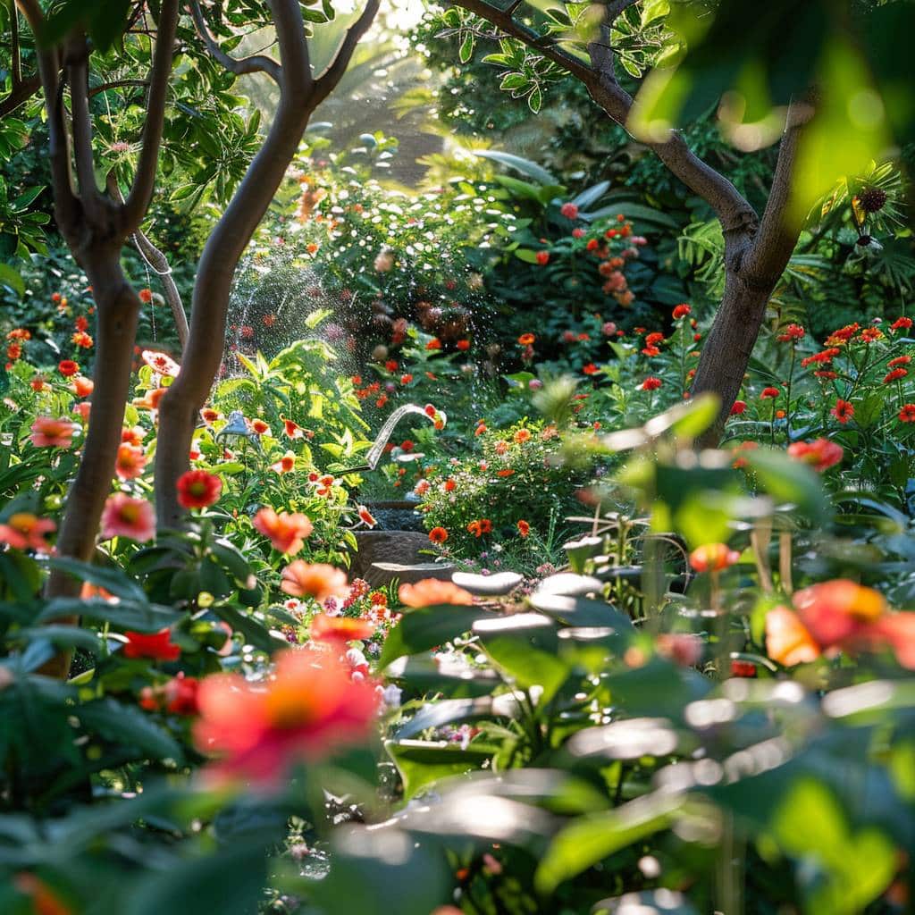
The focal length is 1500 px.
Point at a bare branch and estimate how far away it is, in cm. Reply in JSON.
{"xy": [782, 201], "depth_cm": 312.9}
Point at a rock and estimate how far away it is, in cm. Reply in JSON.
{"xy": [407, 573], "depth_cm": 474.3}
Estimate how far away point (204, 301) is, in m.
2.342
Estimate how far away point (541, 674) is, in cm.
175.1
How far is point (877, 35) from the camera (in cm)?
144.3
